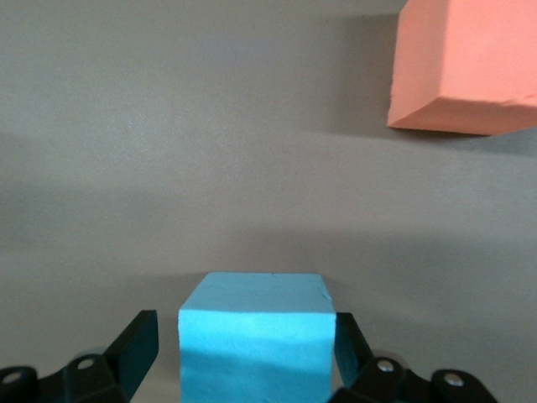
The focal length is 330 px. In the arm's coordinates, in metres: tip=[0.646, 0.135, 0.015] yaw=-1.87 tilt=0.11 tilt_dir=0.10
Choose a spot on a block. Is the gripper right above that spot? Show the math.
Block: at (257, 337)
Where the gripper would land: (249, 321)
Error right in the picture ≈ 0.008 m
Error up in the picture ≈ 0.008 m, after correcting for the viewing angle (in raw pixels, the point is below the landing spot)
Picture right, in the arm's axes = (cos(yaw), sin(yaw)) = (cos(-1.87), sin(-1.87)) = (-0.295, -0.956)
Picture up, in the arm's axes = (-sin(yaw), cos(yaw)) = (0.956, -0.295)
Move = error right × picture right + error up × picture up = 0.008 × (-0.295, -0.956) + 0.008 × (0.956, -0.295) = (0.005, -0.010) m
Target = tip + move = (0.646, 0.135) + (0.005, -0.010) = (0.651, 0.125) m
Distance to move = √(0.005² + (-0.010)²) = 0.011 m
Lined up (within 0.02 m)? 0.011 < 0.02, so yes
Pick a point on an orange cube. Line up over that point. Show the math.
Orange cube: at (465, 62)
Where the gripper would land: (249, 321)
Error right in the picture ≈ 0.088 m
Error up in the picture ≈ 0.111 m
Picture right, in the arm's axes = (cos(yaw), sin(yaw)) = (cos(-1.87), sin(-1.87)) = (-0.295, -0.956)
Picture up, in the arm's axes = (-sin(yaw), cos(yaw)) = (0.956, -0.295)
Move = error right × picture right + error up × picture up = 0.088 × (-0.295, -0.956) + 0.111 × (0.956, -0.295) = (0.080, -0.117) m
Target = tip + move = (0.646, 0.135) + (0.080, -0.117) = (0.726, 0.018) m
Distance to move = √(0.080² + (-0.117)²) = 0.142 m
Already lined up (within 0.02 m)? 0.142 ≥ 0.02, so no
